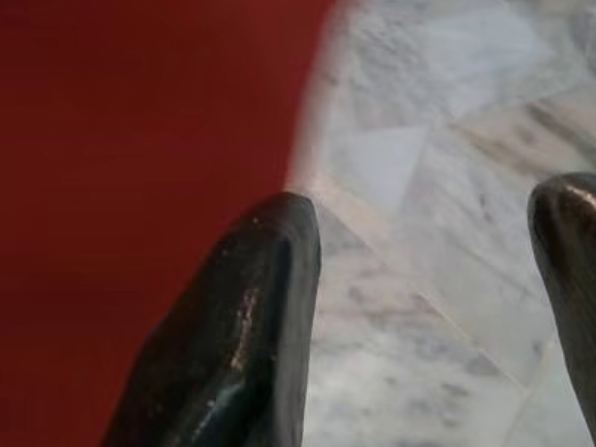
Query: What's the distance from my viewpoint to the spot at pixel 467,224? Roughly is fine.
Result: The camera is 42 in from the spot at pixel 467,224.
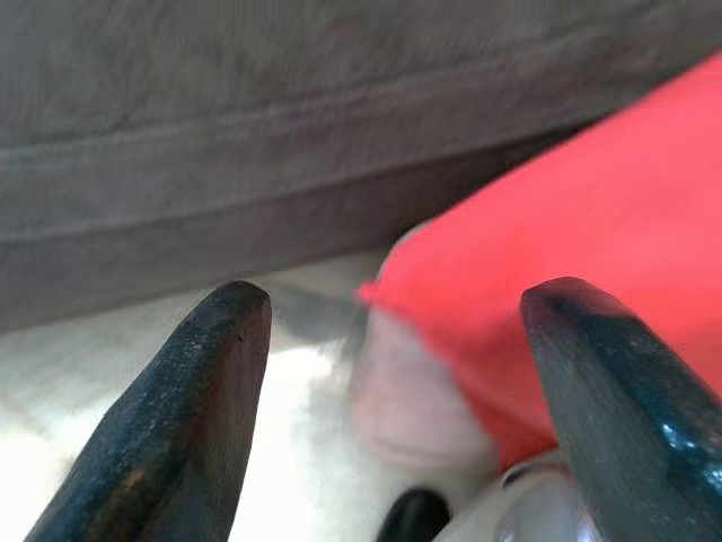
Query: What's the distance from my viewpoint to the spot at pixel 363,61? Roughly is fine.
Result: The camera is 7 in from the spot at pixel 363,61.
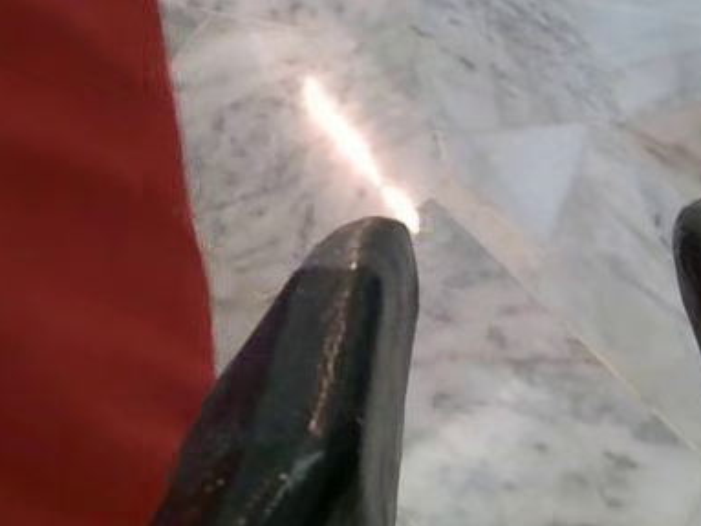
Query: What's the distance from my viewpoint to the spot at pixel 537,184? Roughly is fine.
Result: The camera is 42 in from the spot at pixel 537,184.
